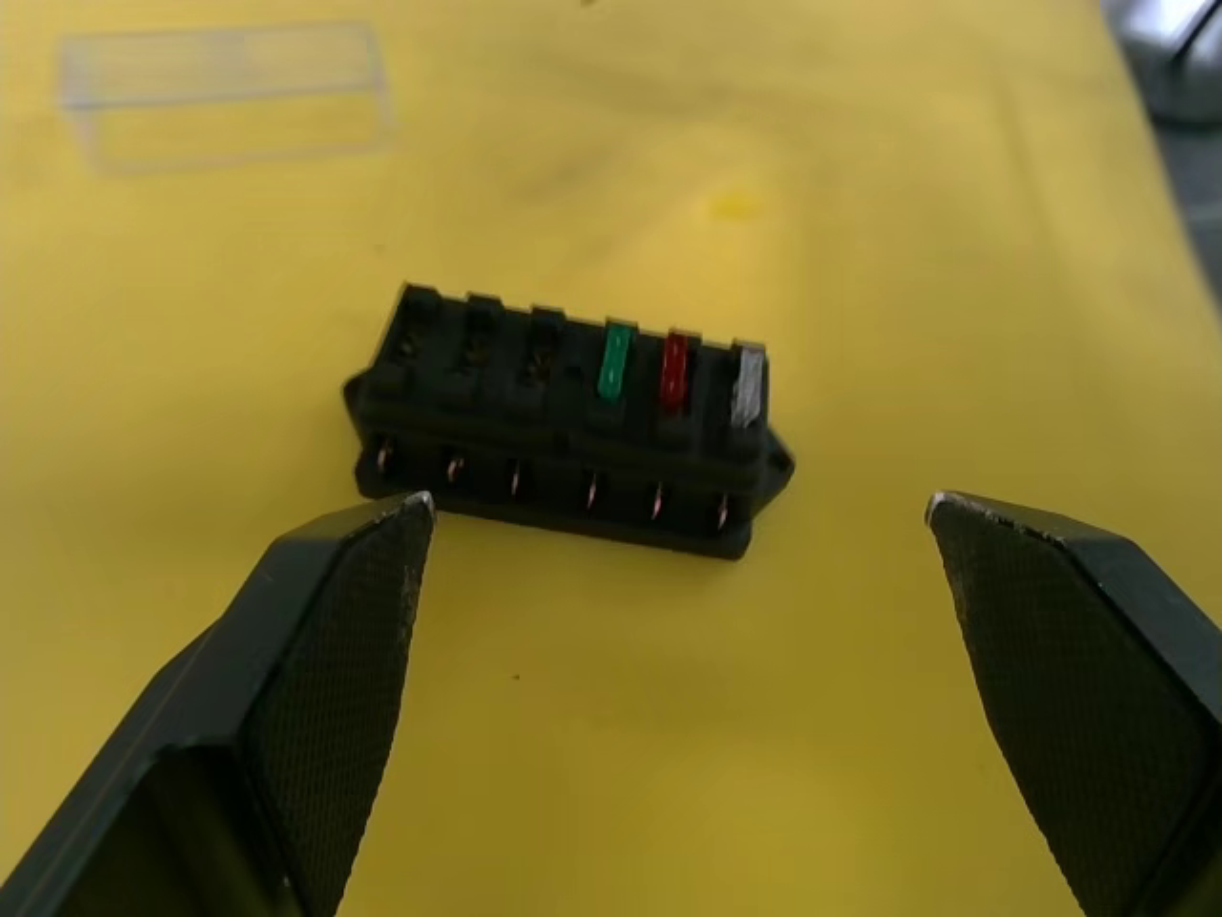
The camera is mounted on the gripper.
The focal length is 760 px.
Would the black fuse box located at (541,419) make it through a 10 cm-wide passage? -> Yes
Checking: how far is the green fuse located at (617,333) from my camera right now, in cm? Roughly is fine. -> Roughly 16 cm
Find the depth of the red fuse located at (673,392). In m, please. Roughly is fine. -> Roughly 0.15 m
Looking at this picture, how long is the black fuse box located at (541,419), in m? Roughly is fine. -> Roughly 0.11 m
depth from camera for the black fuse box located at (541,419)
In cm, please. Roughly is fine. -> Roughly 15 cm
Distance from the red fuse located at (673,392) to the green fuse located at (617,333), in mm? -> Roughly 18 mm
